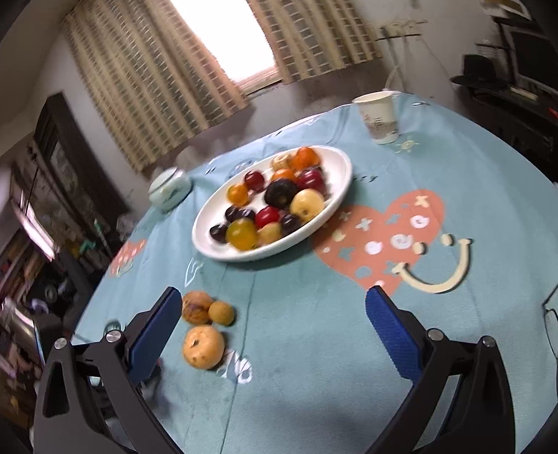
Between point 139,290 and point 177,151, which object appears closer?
point 139,290

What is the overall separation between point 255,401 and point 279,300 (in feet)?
0.334

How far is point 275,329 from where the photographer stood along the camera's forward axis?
0.188m

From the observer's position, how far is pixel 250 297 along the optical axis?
0.230m

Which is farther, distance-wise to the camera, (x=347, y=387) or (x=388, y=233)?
(x=388, y=233)

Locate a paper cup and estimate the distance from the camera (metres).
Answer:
(379, 115), 0.303 metres

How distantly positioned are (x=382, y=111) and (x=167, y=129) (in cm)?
118.0

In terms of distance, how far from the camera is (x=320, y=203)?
24.9 cm

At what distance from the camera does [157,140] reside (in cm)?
109.0

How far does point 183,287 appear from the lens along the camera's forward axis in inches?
11.49

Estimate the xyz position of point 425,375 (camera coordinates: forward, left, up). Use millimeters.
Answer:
(44, -43, -44)

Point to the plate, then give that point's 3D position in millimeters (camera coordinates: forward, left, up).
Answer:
[334, 209], at (231, -59, 18)

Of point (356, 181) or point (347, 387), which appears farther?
point (356, 181)

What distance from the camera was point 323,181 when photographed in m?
0.272

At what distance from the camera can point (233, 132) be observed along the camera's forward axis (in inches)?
43.77

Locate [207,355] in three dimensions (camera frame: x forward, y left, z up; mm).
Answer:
(167, 63, -115)

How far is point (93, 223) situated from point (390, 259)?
2032mm

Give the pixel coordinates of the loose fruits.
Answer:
(196,307)

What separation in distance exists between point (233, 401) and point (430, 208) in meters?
0.268

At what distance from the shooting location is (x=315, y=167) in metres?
0.318
